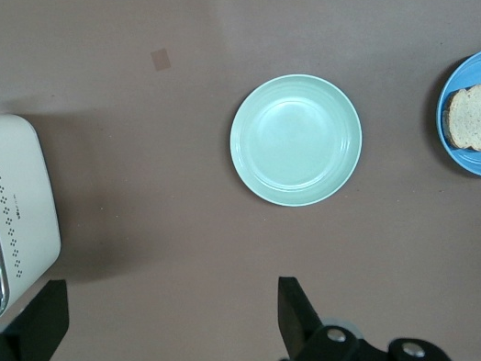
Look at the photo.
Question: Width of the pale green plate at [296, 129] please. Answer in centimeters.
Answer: 19.8 cm

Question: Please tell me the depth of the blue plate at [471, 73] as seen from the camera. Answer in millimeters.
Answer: 535 mm

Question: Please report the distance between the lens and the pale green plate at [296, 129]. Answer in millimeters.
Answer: 547 mm

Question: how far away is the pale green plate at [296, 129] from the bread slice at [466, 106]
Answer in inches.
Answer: 10.1 in

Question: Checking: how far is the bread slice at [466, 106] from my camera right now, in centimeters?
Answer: 53.2 cm

